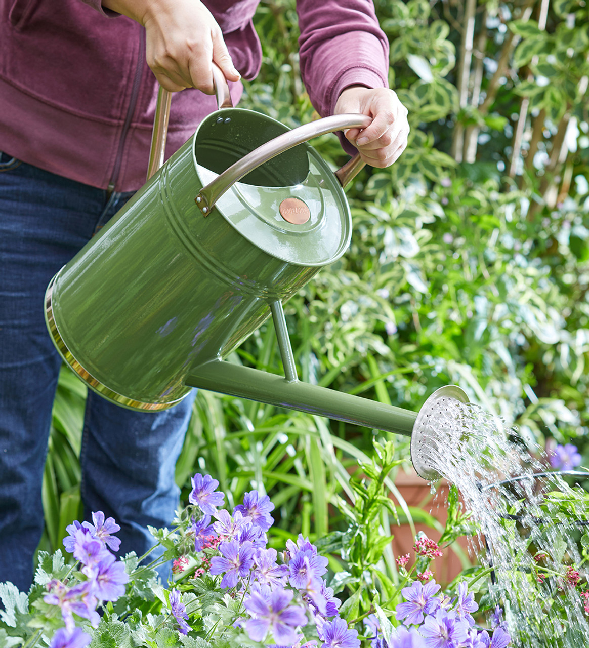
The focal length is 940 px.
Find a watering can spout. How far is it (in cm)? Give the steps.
Pixel: (335, 404)
Opposite edges: (192, 371), (443, 435)
Size in pixels = √((443 − 192)² + (435 − 371)²) = 259 px
Real size ≈ 26.3 cm
Depth = focal length × real size / size in pixels = 940 × 26.3 / 259 = 95.5 cm
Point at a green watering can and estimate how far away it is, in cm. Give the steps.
Pixel: (216, 271)
Opposite edges: (99, 391), (369, 119)
Size in pixels = √((369 − 99)² + (391 − 119)²) = 383 px
Real size ≈ 40.4 cm
Depth = focal length × real size / size in pixels = 940 × 40.4 / 383 = 99.2 cm
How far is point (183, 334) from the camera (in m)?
0.992
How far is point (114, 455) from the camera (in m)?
1.411
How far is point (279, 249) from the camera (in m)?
0.946
